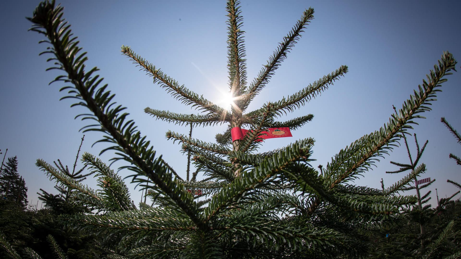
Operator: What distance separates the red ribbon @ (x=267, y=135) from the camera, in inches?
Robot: About 21.5 inches
